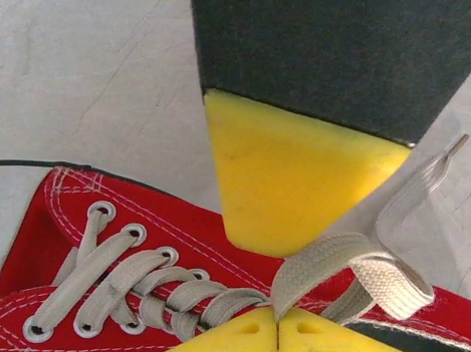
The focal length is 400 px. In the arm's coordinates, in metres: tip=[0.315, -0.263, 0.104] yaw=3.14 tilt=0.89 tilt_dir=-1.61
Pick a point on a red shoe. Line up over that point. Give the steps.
Red shoe: pixel (58, 329)
Where the gripper would land: (269, 346)
Offset right in the picture ≈ -0.074 m
Offset up in the picture ≈ 0.004 m
Picture right, in the arm's axes = (cos(yaw), sin(yaw)) = (cos(3.14), sin(3.14)) = (-1.000, 0.002)
Picture up, in the arm's axes = (-sin(yaw), cos(yaw)) = (-0.002, -1.000)
Move = offset right × picture right + offset up × picture up = -0.074 × (-1.000, 0.002) + 0.004 × (-0.002, -1.000) = (0.074, -0.004) m
New position = tip + move = (0.315, -0.263) + (0.074, -0.004) = (0.389, -0.267) m
Distance to move = √(0.074² + (-0.004)²) = 0.074 m
Lined up before the move (within 0.02 m)? 0.074 ≥ 0.02, so no
